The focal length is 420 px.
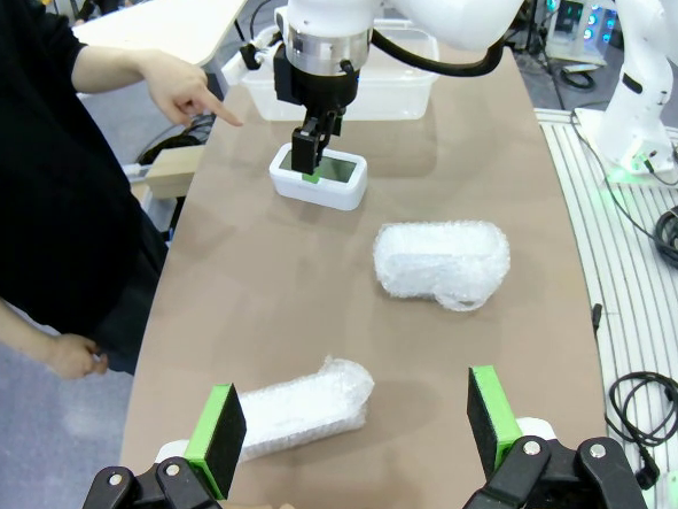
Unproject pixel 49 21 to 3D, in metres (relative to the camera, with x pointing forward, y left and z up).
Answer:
(0.455, 0.444, 0.361)

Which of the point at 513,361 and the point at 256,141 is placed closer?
the point at 513,361

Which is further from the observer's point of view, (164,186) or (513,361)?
(164,186)

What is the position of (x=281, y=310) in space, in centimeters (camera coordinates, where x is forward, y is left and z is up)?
(52.7, 7.4, -7.2)

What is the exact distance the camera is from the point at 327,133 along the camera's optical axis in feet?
1.565

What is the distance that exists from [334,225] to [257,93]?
26.7 centimetres

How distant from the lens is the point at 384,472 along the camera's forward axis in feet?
1.348

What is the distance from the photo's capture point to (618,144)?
2.411ft

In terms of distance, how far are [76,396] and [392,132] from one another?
166.6cm

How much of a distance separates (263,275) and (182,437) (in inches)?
9.35

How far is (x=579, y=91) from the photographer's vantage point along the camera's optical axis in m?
2.020

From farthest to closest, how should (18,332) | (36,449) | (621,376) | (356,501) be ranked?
(36,449), (621,376), (18,332), (356,501)

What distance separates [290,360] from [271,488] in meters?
0.156

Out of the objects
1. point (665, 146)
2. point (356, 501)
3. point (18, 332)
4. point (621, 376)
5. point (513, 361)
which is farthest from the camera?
point (665, 146)

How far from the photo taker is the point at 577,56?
6.936 feet

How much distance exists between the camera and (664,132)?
0.694m

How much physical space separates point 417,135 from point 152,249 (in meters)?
0.561

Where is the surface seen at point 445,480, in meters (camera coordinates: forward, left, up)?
(0.398, -0.115, -0.245)

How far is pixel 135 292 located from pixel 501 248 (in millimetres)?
645

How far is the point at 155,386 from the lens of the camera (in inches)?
19.09

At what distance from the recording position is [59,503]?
1.224 meters

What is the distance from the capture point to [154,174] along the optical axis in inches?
64.82

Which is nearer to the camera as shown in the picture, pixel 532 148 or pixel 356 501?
pixel 356 501
